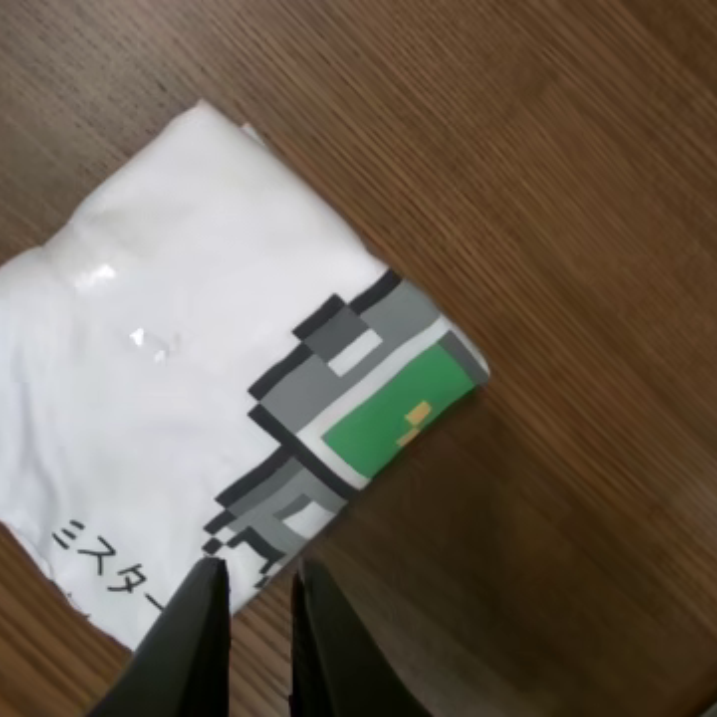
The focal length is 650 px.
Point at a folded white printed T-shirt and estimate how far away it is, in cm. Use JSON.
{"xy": [148, 421], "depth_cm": 22.3}
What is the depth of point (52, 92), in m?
0.238
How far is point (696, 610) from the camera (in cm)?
27.9
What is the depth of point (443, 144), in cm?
24.1
